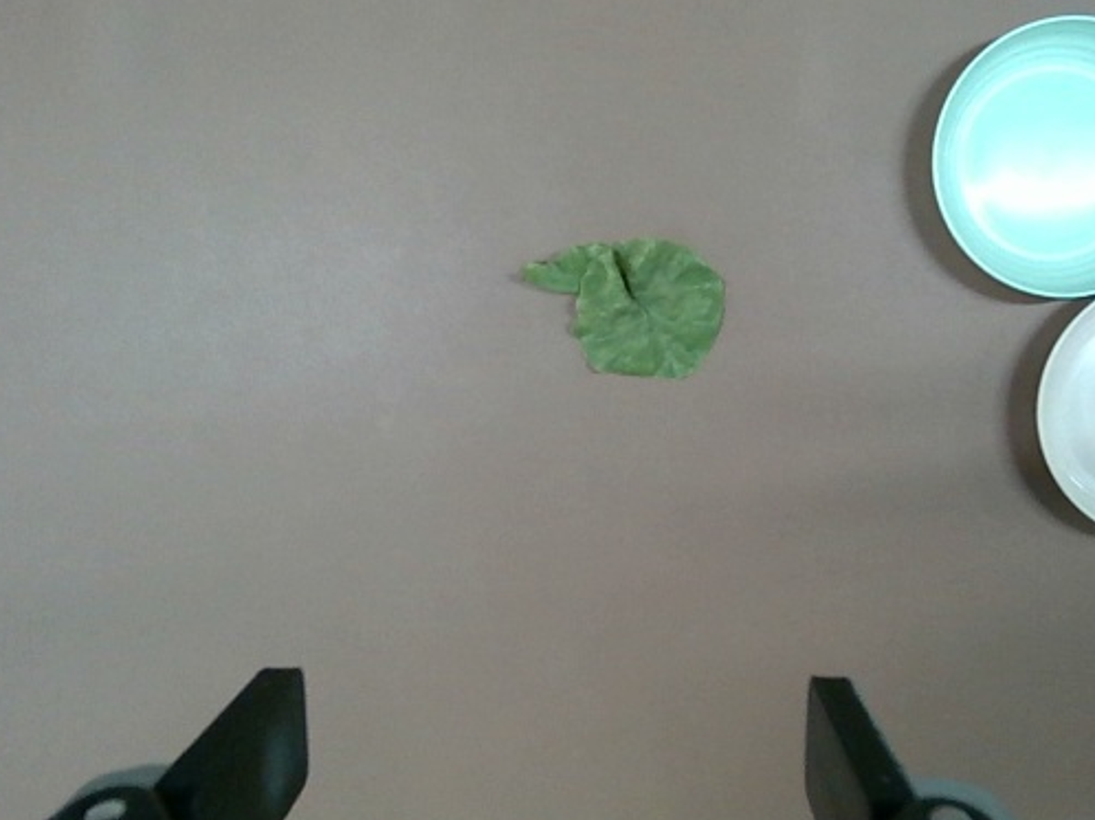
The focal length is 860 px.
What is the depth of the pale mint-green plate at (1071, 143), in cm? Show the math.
True span: about 19.9 cm
Edge pixels: (1069, 16), (1069, 295)
Span in the image = 295 - 16 = 279 px
Distance from the camera = focal length * true span / span in the image = 860 * 19.9 / 279 = 61.3 cm
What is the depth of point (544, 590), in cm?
65.5
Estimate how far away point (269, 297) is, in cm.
63.7
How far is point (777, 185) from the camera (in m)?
0.632
